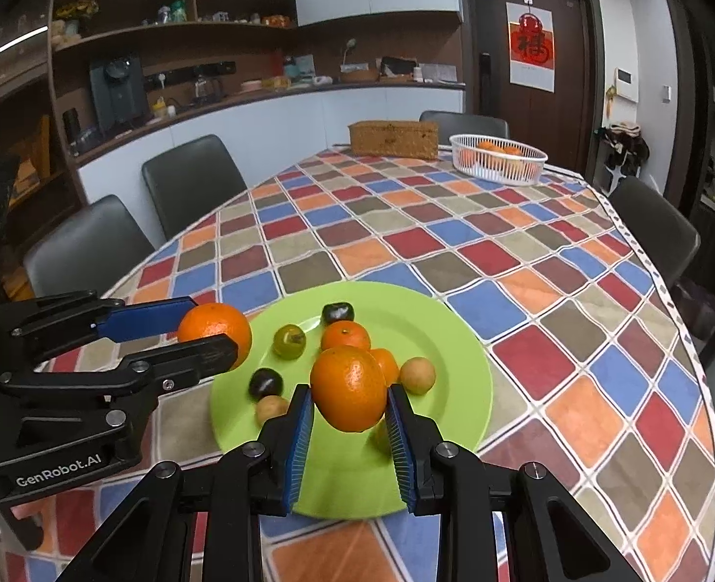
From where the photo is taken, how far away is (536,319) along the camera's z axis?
0.276 metres

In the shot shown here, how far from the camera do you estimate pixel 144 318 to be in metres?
0.130

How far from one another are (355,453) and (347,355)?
11.0cm

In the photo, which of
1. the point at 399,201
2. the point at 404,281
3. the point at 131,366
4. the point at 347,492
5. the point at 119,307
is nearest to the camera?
the point at 131,366

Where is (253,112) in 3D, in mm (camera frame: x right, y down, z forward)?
(-480, -851, 1187)

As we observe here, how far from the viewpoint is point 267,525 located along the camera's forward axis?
0.475 feet

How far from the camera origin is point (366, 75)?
1.599 metres

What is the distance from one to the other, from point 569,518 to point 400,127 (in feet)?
2.862

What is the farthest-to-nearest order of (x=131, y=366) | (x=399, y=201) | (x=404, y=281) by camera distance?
(x=399, y=201) → (x=404, y=281) → (x=131, y=366)

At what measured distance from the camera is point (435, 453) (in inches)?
2.88

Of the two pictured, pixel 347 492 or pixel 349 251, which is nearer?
pixel 347 492

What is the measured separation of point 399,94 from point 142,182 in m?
1.468

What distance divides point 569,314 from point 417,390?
211 mm

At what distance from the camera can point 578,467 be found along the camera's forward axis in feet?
0.498

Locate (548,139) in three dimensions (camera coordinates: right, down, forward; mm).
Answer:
(1381, -1118, 1664)

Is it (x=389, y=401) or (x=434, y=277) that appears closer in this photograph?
(x=389, y=401)

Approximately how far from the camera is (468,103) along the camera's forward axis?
5.027ft

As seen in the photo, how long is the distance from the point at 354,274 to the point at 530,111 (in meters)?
2.164

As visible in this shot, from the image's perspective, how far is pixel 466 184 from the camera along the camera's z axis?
0.604 m

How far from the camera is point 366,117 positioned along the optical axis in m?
1.690

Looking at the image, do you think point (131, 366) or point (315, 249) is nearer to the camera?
point (131, 366)

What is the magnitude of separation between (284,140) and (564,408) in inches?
64.45

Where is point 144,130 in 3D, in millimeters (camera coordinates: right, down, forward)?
(-718, -566, 733)
